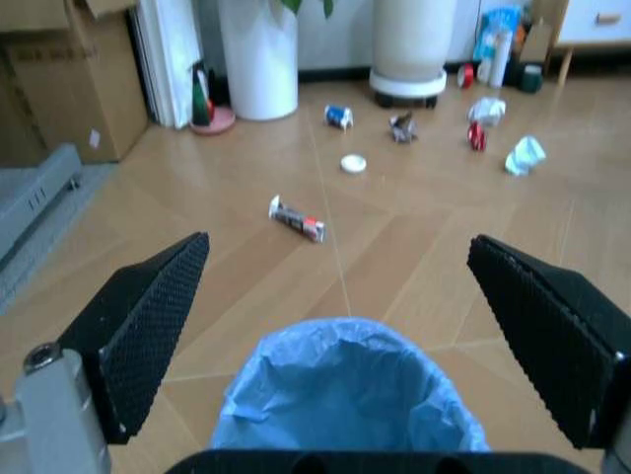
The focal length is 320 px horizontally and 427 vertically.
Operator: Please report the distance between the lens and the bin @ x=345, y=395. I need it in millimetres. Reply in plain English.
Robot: The bin @ x=345, y=395 lies at roughly 398 millimetres from the camera.
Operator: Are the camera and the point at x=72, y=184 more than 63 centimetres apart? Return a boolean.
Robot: true
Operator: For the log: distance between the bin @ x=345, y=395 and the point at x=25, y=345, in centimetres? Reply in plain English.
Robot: As the crow flies, the bin @ x=345, y=395 to the point at x=25, y=345 is 72.2 centimetres.
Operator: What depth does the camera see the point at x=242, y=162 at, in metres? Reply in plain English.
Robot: The distance from the camera to the point at x=242, y=162 is 1.254 metres.
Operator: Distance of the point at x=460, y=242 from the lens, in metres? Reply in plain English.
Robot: Along the camera's viewing axis, the point at x=460, y=242 is 0.888 metres out.
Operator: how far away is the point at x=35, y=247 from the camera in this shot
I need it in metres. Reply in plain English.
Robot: The z-distance from the camera to the point at x=35, y=247 is 0.909 metres.
